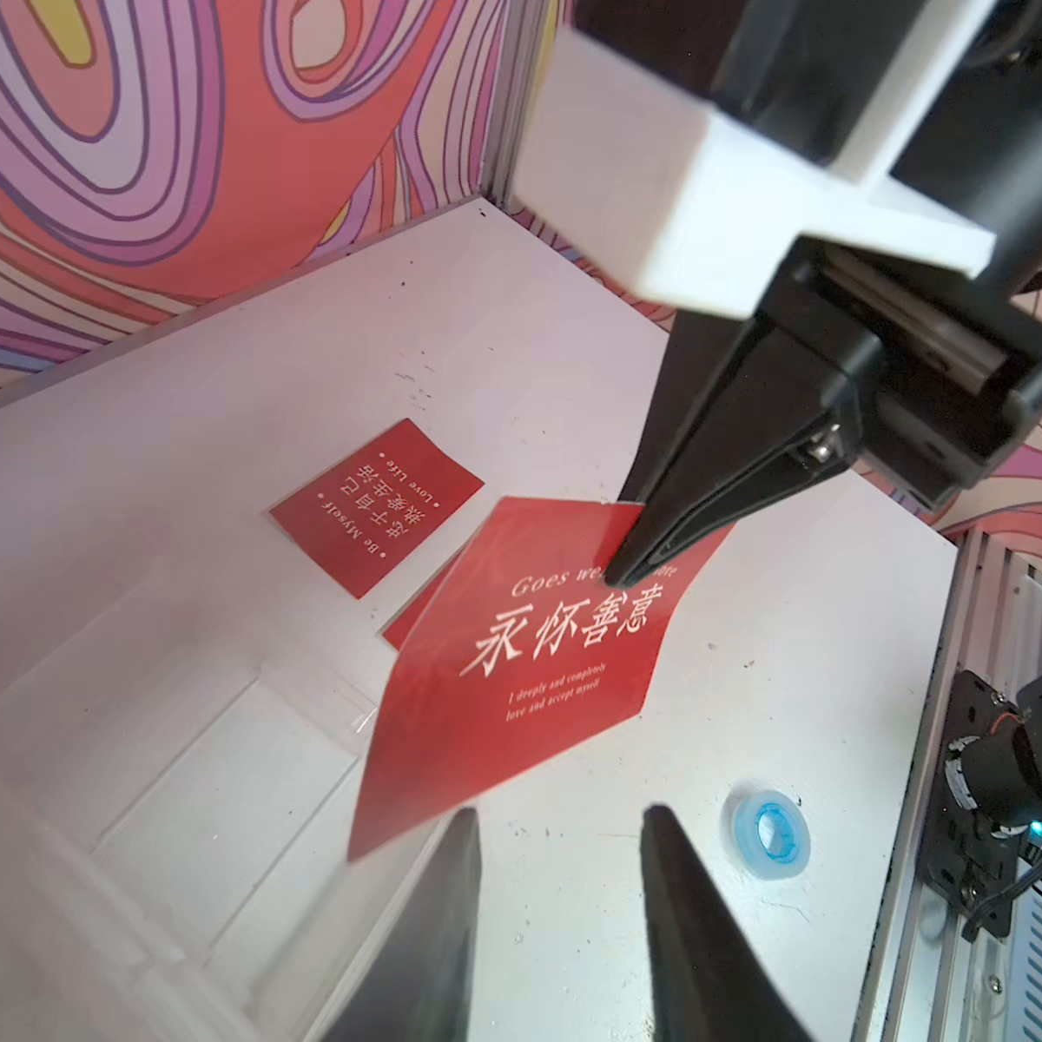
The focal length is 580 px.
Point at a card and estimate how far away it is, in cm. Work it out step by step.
Pixel: (359, 518)
Endpoints: (311, 558), (435, 445)
Span in pixels = √((435 − 311)² + (558 − 445)²) = 168 px
True span ≈ 13.9 cm
Distance = focal length × true span ÷ span in pixels = 580 × 13.9 ÷ 168 = 48.0 cm
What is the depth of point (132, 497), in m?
0.418
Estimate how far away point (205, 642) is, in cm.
37.9
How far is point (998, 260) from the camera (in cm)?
13.6
